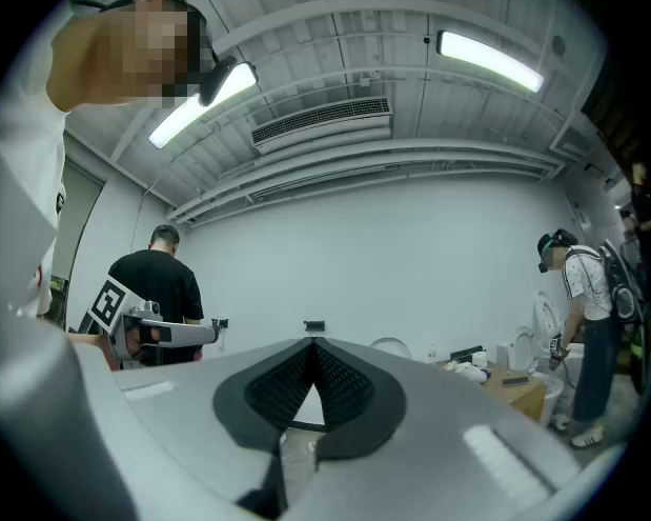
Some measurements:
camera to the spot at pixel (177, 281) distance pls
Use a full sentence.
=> From the viewpoint of this photo, the spot at pixel (177, 281) is 22 inches away.
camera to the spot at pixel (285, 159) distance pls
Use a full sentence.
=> From the viewpoint of this photo, the spot at pixel (285, 159) is 55 inches away.
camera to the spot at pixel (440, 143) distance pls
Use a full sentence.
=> From the viewpoint of this photo, the spot at pixel (440, 143) is 44 inches away.
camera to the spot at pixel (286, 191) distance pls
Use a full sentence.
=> From the viewpoint of this photo, the spot at pixel (286, 191) is 73 inches away.
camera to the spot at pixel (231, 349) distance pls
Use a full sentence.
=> From the viewpoint of this photo, the spot at pixel (231, 349) is 58 inches away.
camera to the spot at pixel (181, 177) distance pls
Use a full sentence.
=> From the viewpoint of this photo, the spot at pixel (181, 177) is 62 inches away.
